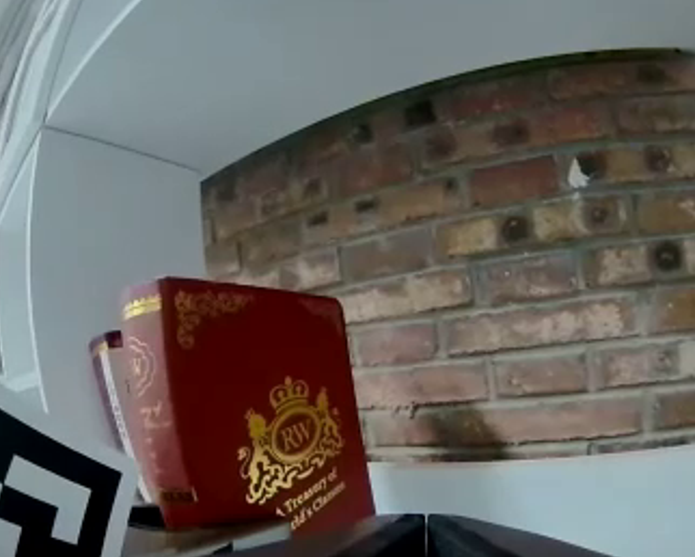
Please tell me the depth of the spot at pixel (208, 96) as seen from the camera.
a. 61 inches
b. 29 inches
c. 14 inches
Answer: c
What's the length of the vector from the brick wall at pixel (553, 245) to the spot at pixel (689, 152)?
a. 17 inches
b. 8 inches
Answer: b
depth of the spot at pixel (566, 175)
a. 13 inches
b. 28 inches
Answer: a
